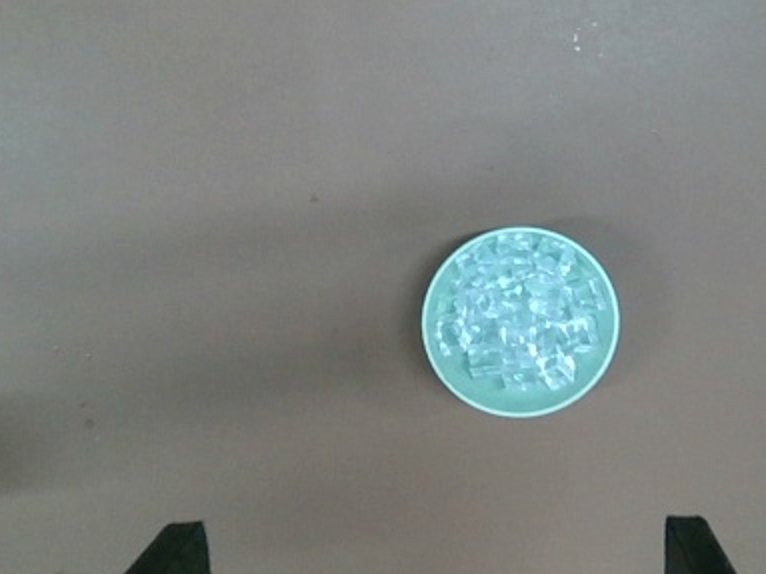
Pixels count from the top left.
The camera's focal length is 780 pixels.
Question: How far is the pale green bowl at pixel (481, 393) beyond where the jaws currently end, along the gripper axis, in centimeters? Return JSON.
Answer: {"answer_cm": 37.7}

